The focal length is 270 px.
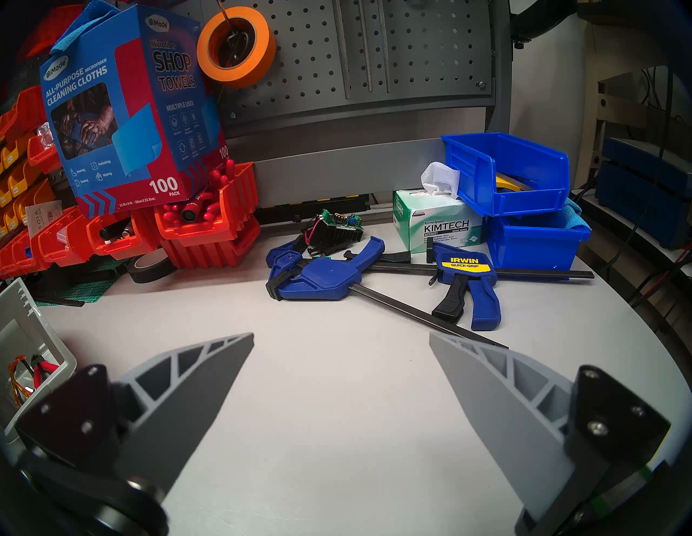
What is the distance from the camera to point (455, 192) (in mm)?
384

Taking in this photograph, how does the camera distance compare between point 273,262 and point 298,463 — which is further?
point 273,262

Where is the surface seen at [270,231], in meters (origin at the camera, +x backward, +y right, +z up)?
(-0.574, -0.155, 0.074)

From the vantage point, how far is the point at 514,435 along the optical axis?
5.9cm

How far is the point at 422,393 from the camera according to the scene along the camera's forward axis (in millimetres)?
225

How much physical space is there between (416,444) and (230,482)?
0.149 meters

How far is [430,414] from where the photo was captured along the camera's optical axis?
208mm

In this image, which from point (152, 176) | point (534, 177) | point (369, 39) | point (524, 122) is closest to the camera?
point (152, 176)

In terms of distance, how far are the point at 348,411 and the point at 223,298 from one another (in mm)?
259

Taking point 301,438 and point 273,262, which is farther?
point 273,262

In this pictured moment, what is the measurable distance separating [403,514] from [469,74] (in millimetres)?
562

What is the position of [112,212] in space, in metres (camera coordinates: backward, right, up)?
(-0.316, -0.313, 0.073)

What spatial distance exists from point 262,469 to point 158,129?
355 millimetres

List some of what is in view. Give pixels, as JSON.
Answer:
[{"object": "red-handled pliers", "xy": [45, 369]}, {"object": "safety glasses", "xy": [16, 378]}]

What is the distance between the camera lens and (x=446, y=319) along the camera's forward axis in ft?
0.930

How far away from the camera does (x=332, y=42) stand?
1.191ft

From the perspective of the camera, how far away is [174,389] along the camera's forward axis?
0.207ft

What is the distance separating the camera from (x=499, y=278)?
33.9 cm
